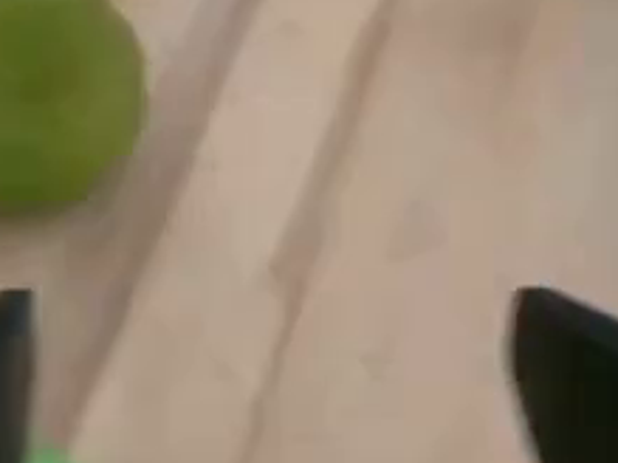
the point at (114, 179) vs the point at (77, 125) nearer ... the point at (77, 125)
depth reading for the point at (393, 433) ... 271 mm
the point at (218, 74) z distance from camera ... 313 mm
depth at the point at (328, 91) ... 318 mm
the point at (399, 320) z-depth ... 286 mm
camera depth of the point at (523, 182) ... 317 mm
